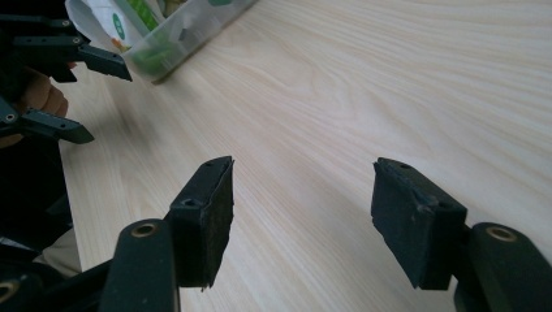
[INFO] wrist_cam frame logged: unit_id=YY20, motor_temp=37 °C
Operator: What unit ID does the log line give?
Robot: The log line gives the unit ID as YY20.
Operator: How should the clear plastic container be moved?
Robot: Grip it gently by its rim or sides and keep it level so the things inside don't spill.
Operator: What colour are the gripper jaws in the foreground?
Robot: They are black.
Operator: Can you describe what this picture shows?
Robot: A pair of open dark gripper jaws is over a table with a pale wood-grain top, with a clear plastic container holding some items and another dark gripper near the top left.
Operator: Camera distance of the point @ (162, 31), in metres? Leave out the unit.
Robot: 0.298
